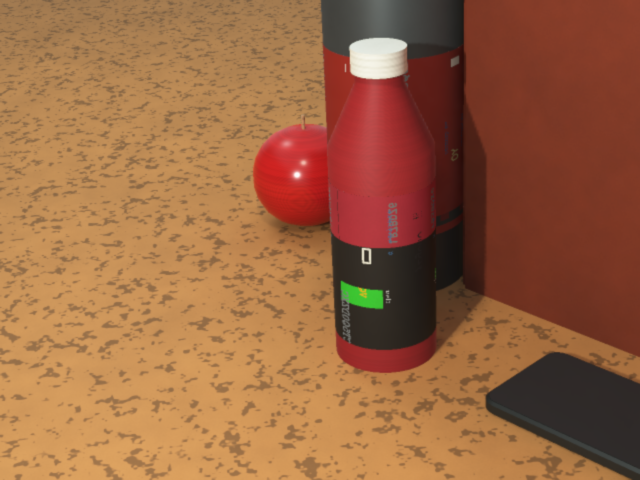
Q: Which of the bottle seen at x=382, y=217 and the spot at x=314, y=254 is the camera farther from?
A: spot at x=314, y=254
Q: Which of the spot at x=477, y=30 and the spot at x=170, y=108 is the camera farther from?
A: spot at x=170, y=108
Q: Which of the spot at x=433, y=186 and the spot at x=324, y=279 is the camera farther from?
A: spot at x=324, y=279
Q: Which of the spot at x=454, y=197 and the spot at x=177, y=32 is the camera farther from?
A: spot at x=177, y=32
